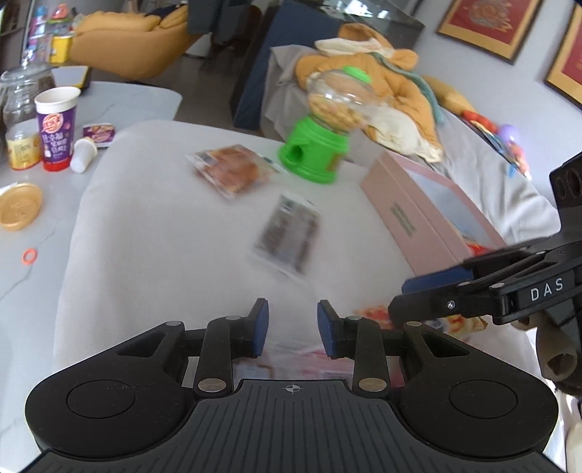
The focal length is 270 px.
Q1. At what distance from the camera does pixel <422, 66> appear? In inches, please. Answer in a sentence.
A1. Pixel <422, 66> has a depth from the camera of 55.0 in.

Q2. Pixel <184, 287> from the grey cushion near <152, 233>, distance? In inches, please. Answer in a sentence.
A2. The distance separating pixel <184, 287> and the grey cushion near <152, 233> is roughly 1.9 in.

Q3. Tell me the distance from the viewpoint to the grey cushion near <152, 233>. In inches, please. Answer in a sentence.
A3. Relative to the camera, the grey cushion near <152, 233> sits at a depth of 6.9 in.

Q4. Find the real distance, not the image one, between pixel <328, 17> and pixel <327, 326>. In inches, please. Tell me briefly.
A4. Straight-line distance, pixel <328, 17> to pixel <327, 326>: 68.1 in.

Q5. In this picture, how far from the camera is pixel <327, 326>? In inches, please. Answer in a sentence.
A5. The estimated depth of pixel <327, 326> from the camera is 4.3 in.

